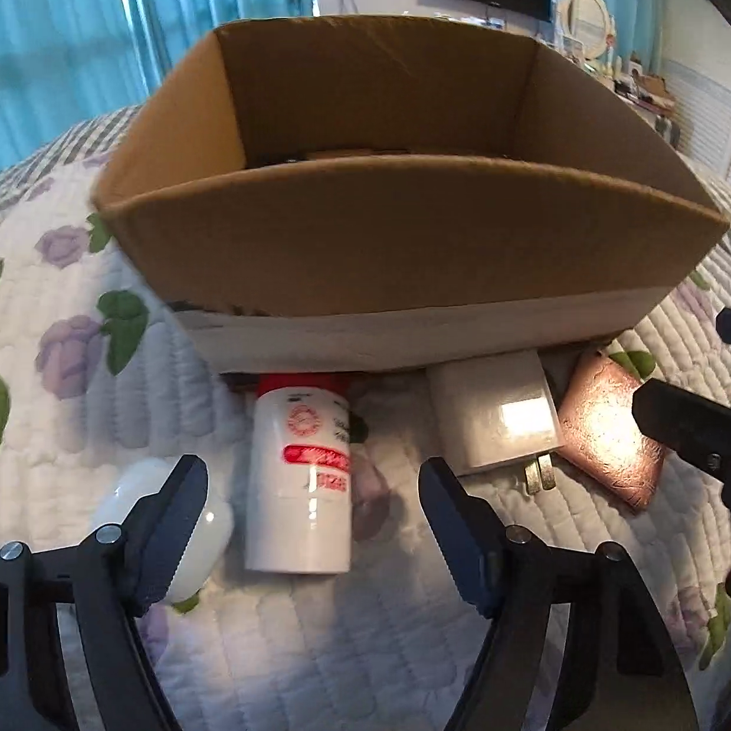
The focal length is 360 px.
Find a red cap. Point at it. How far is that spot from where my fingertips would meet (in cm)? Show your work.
Where the fingertips would meet: pixel (311, 462), depth ≈ 13.1 cm
Red cap: pixel (337, 383), depth ≈ 13.3 cm
Ahead = object depth - fingertip depth = 13.3 - 13.1 = 0.2 cm
Right of the fingertips ≈ 0.9 cm
Down from the fingertips ≈ -2.9 cm
Straight-line distance = √(ahead² + right² + down²) = √(0.2² + 0.9² + (-2.9)²) = 3.0 cm
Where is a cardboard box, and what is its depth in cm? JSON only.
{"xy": [350, 191], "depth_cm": 6.3}
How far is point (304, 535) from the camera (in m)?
0.105
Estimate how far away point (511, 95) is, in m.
0.175
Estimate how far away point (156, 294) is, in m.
0.086
